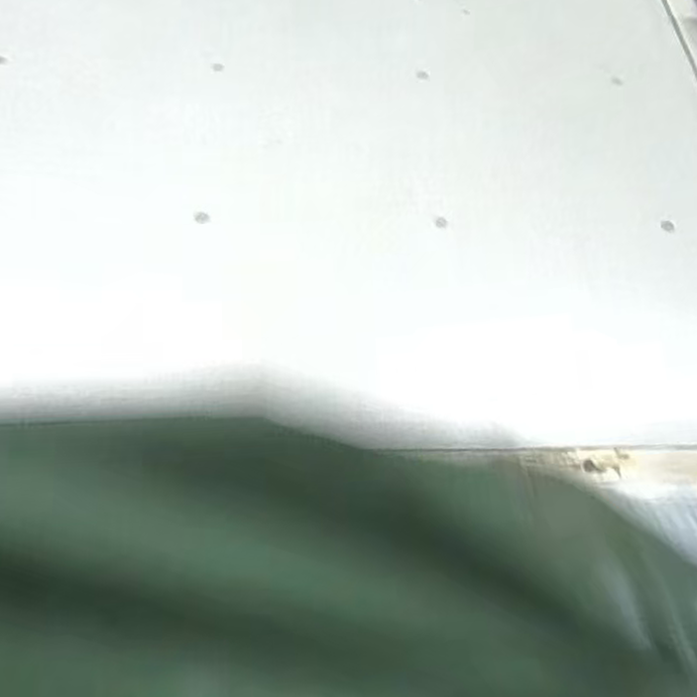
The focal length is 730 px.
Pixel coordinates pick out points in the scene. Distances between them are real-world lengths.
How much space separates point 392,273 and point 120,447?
0.565 meters

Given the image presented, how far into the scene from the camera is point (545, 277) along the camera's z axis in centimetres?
73.8

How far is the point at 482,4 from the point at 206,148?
42.3cm

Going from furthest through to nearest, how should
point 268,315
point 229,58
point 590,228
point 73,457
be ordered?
point 229,58 > point 590,228 > point 268,315 > point 73,457

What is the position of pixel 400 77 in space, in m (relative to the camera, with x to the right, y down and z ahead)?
(0.062, -0.324, 0.839)

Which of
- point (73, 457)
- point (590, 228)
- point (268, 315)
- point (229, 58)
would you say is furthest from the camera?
point (229, 58)

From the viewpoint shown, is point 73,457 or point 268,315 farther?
point 268,315

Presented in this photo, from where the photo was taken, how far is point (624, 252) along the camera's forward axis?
2.459 feet

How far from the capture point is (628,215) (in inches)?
29.88

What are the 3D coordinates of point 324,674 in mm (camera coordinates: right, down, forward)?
(-4, 54, 131)

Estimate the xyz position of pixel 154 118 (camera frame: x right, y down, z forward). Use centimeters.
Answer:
(-21.6, -25.6, 78.5)

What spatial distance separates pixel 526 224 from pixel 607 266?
0.092 meters

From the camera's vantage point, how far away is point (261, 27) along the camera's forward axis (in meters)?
0.860

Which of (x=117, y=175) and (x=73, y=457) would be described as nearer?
(x=73, y=457)

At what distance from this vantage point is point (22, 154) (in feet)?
2.433

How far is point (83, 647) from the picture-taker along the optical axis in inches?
5.58

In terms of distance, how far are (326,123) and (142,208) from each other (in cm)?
22.6

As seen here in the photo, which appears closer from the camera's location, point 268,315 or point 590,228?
point 268,315

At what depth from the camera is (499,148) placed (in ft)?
2.615

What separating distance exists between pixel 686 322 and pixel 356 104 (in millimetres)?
421

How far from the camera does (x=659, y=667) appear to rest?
0.439ft

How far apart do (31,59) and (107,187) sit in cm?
22.7

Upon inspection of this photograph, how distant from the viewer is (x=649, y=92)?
2.769 ft
